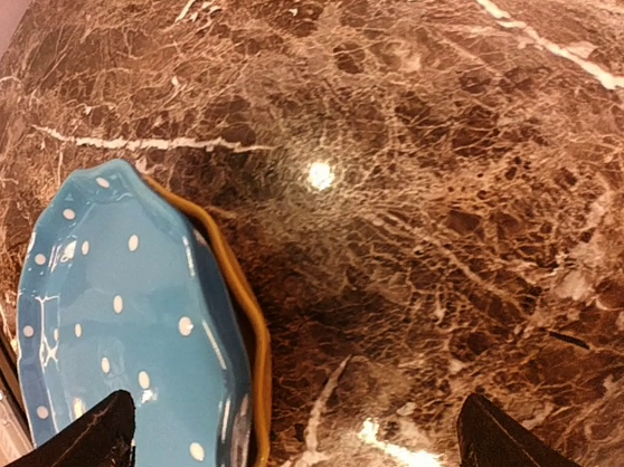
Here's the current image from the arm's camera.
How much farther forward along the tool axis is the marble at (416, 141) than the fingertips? The along-axis distance from the fingertips to the marble at (416, 141) works out to 81 mm.
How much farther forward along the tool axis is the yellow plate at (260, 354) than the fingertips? The along-axis distance from the fingertips to the yellow plate at (260, 354) works out to 36 mm.
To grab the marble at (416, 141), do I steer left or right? Horizontally, the marble at (416, 141) is offset from the gripper to the right.
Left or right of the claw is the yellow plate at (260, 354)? In this image, the yellow plate at (260, 354) sits on the gripper's left.
